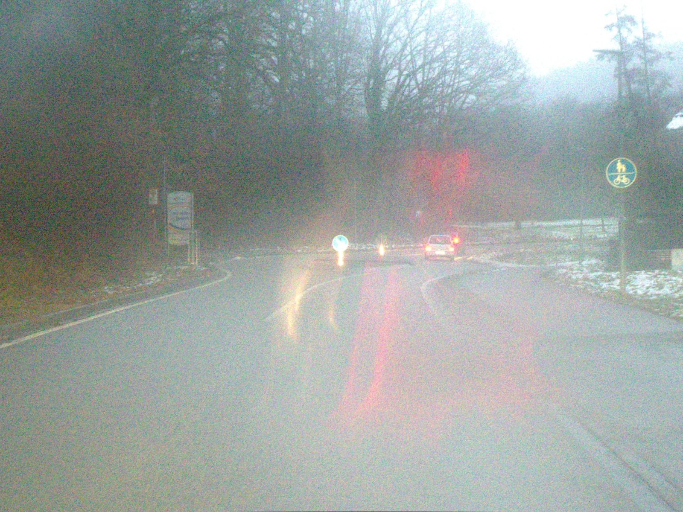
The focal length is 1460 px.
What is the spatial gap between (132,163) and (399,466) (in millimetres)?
32206

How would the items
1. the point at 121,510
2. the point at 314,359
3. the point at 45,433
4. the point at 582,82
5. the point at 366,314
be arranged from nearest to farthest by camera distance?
1. the point at 121,510
2. the point at 45,433
3. the point at 314,359
4. the point at 582,82
5. the point at 366,314

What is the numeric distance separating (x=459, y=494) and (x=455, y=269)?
70257 mm

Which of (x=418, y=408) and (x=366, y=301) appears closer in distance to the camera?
(x=418, y=408)

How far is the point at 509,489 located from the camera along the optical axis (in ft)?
28.4

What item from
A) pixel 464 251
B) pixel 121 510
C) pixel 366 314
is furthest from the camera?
pixel 464 251

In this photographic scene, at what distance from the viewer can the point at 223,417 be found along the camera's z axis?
12055mm

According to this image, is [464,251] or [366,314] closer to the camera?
[366,314]

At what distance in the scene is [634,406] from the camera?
12802 millimetres

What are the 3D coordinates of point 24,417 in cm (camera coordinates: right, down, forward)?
(-258, 131, 1195)

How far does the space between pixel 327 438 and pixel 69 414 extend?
2384 millimetres

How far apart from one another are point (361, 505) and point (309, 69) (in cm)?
5243

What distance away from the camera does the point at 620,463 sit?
9.57m

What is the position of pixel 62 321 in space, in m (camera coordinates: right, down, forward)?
(-4.33, 1.01, 22.71)

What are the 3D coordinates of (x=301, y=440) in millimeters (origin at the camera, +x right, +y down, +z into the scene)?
(-294, 1337, 10664)

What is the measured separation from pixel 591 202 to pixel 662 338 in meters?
9.75

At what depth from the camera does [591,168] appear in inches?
1150

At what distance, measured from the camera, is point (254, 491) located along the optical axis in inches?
337

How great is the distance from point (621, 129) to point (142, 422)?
64.1 ft

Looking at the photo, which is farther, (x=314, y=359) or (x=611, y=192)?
(x=611, y=192)

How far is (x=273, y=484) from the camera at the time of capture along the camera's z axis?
893cm

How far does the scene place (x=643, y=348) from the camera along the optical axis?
741 inches

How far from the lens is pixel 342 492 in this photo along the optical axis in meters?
8.70
